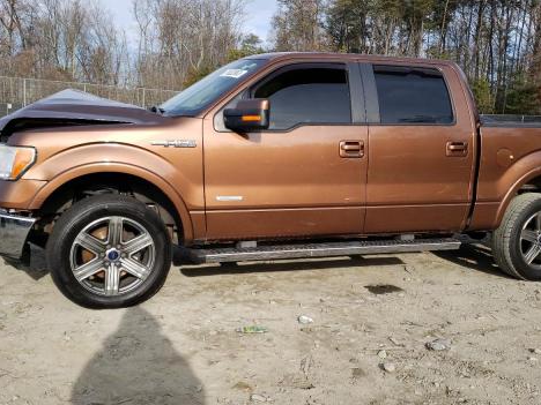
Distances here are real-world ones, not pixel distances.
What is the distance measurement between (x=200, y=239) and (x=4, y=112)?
96.1 feet

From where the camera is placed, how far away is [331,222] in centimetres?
452

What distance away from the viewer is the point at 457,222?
16.0 ft

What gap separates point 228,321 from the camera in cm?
391

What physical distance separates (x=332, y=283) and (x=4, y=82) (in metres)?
31.6

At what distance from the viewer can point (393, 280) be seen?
5000mm

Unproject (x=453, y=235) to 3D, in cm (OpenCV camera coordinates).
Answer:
(172, 31, 501)

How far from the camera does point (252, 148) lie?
4.24m

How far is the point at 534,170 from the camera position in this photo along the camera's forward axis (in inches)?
192

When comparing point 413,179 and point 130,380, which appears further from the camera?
point 413,179

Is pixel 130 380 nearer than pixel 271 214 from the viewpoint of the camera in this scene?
Yes

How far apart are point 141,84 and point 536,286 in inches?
1816

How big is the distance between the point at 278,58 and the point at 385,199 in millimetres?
1481

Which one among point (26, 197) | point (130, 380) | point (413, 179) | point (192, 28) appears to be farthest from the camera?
point (192, 28)

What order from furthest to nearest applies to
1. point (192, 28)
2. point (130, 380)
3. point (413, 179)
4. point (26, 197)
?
point (192, 28) > point (413, 179) > point (26, 197) > point (130, 380)

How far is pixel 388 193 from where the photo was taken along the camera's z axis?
4.61 metres

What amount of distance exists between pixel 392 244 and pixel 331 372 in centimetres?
182

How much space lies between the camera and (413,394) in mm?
2928

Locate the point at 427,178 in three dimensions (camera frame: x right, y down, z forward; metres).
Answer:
(1.37, -0.21, 4.68)

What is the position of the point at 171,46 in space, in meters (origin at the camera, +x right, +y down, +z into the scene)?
(-8.87, -14.04, 49.80)

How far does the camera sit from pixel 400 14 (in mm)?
49100

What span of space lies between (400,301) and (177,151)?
2169mm

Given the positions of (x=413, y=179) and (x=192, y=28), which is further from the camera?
(x=192, y=28)
